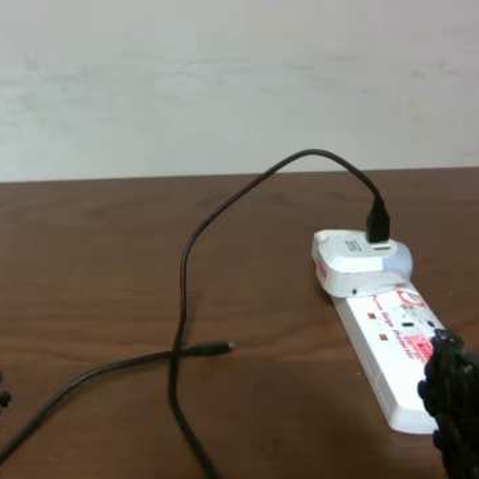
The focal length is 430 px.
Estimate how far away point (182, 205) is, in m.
0.53
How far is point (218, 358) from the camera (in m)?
0.32
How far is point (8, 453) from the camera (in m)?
0.26
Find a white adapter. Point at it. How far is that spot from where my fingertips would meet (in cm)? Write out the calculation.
Where the fingertips would meet: at (192, 396), depth ≈ 9.5 cm
White adapter: at (363, 270), depth ≈ 32.3 cm
Forward = object depth - fingertip depth = 32.3 - 9.5 = 22.8 cm
Right of the fingertips ≈ 12.8 cm
Down from the fingertips ≈ -1.0 cm
Straight-line distance = √(forward² + right² + down²) = √(22.8² + 12.8² + (-1.0)²) = 26.2 cm
